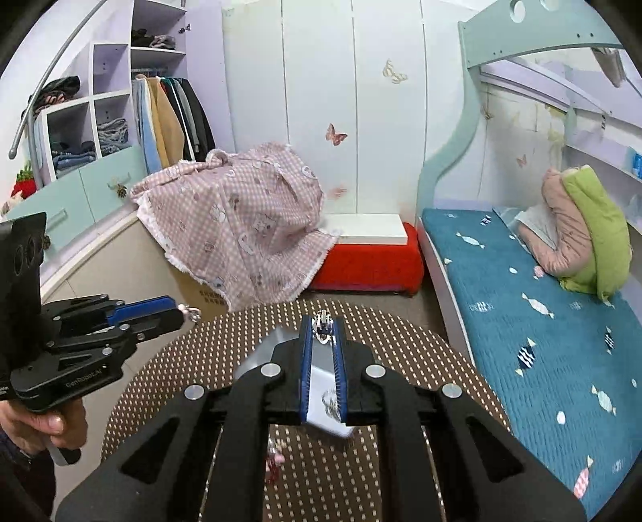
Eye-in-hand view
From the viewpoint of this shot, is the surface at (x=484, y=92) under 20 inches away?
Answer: nope
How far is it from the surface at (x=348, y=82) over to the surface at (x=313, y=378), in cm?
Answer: About 138.9 centimetres.
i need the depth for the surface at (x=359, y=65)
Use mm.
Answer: 1023 millimetres or so.
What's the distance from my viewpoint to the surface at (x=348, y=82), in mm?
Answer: Close to 1090 millimetres.
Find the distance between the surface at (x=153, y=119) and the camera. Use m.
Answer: About 0.810 metres.
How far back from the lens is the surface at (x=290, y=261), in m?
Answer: It's 1.228 metres away.
